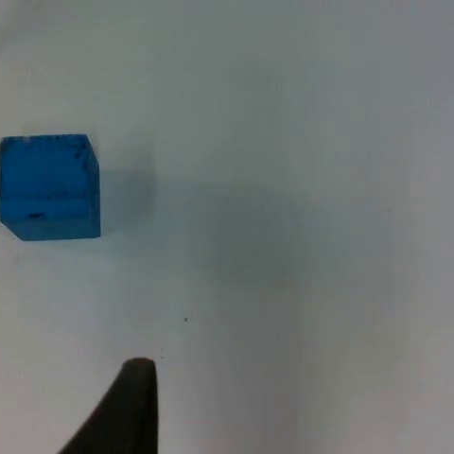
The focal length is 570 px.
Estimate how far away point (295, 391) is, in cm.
34.2
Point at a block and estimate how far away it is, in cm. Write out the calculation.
Pixel: (49, 185)
Edge pixels: (47, 136), (50, 240)
Apparent size = √((50 - 47)² + (240 - 136)²) = 104 px
Real size ≈ 6.5 cm
Distance from the camera = focal length × real size / apparent size = 570 × 6.5 / 104 = 35.6 cm
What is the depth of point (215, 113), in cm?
39.0
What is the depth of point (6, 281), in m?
0.361
